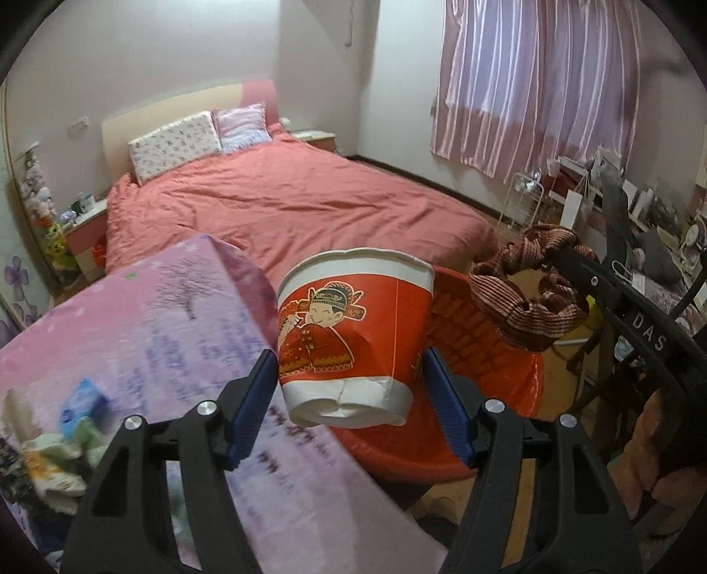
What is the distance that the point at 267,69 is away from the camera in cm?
168.5

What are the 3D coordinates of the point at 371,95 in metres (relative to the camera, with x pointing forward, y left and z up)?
(2.406, -0.207, 2.086)

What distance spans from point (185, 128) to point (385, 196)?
1535 millimetres

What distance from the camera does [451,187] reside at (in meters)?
2.35

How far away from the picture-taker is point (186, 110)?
1.40 m

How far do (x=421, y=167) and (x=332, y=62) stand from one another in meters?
1.45

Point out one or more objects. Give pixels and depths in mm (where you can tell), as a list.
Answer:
- knotted striped cloth [525,292]
- small blue packet [83,401]
- bed [287,207]: 1030 mm
- red bin [499,366]: 308 mm
- tabletop [154,318]: 262 mm

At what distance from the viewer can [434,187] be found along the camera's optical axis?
248.5cm

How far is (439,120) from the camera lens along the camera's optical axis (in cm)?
201.9

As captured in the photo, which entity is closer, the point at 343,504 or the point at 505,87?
the point at 343,504

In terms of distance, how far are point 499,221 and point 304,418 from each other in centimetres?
234.8

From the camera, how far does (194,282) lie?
0.31 m

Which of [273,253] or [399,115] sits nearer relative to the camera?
[273,253]

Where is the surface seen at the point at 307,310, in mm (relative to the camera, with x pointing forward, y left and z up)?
(105, 18, -9)

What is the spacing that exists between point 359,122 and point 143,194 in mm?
2414

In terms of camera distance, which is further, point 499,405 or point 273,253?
point 273,253

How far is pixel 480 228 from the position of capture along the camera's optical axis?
1027 millimetres

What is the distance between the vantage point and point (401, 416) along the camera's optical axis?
0.307 feet
